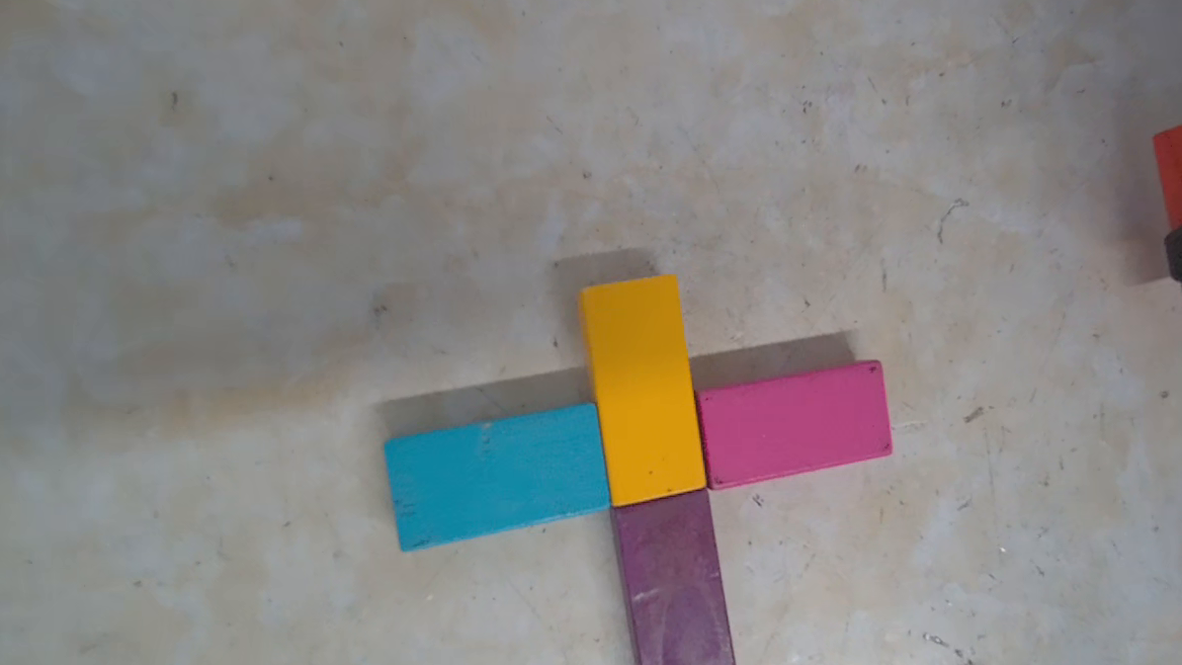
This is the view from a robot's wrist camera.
Operator: Give me the depth of the purple block at (x=666, y=532). Reply in plain English.
Robot: Roughly 19.8cm from the viewpoint.
Operator: Edge to edge, how wide is the teal block at (x=510, y=474)? Reply in plain English.
Robot: Looks like 2.9cm.
Operator: Guess how far the teal block at (x=510, y=474) is from the lens. Reply in plain English.
Robot: Looks like 18.9cm.
Operator: Please, the length of the teal block at (x=510, y=474)? Reply in plain English.
Robot: I make the teal block at (x=510, y=474) about 5.8cm.
